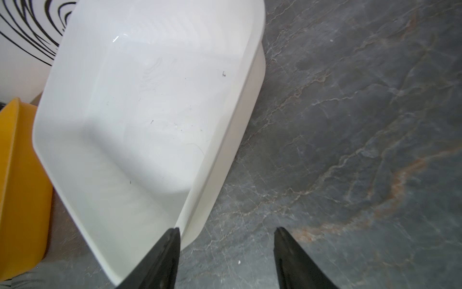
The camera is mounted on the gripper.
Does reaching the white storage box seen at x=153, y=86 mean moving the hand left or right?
Left.

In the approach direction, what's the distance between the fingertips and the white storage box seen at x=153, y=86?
~0.190 metres.

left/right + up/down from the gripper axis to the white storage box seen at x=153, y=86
Left: 0.112 metres, then up: 0.051 metres.

